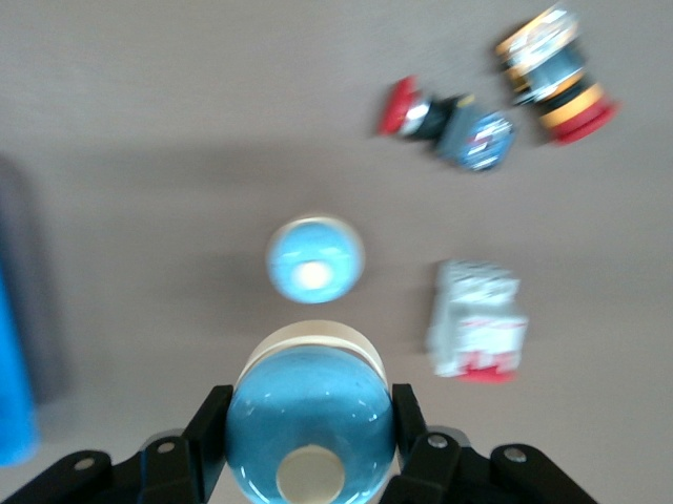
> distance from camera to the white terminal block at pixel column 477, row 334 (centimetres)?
Somewhere near 25.8 cm.
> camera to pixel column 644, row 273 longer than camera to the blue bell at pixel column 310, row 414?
Yep
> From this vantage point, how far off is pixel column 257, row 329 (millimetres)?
Roughly 331 mm from the viewpoint.
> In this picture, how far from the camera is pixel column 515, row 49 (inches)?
The camera is 9.5 in from pixel column 515, row 49.
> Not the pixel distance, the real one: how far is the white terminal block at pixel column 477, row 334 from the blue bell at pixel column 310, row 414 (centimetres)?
Roughly 17.0 cm in a straight line.
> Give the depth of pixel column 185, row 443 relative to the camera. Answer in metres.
Roughly 0.113 m from the viewpoint.
